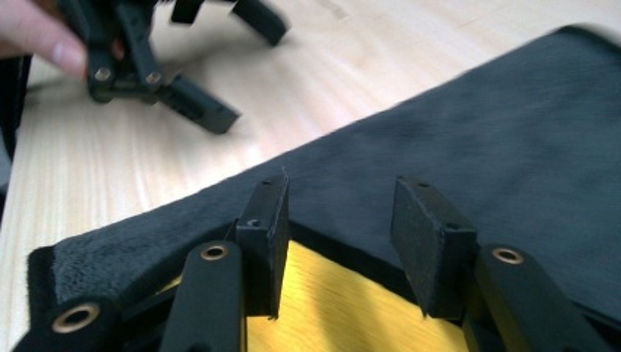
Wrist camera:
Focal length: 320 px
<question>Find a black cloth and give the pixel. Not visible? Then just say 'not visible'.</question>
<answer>x=498, y=132</answer>
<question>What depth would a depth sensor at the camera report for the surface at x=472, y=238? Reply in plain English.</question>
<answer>The depth of the surface at x=472, y=238 is 0.069 m.</answer>
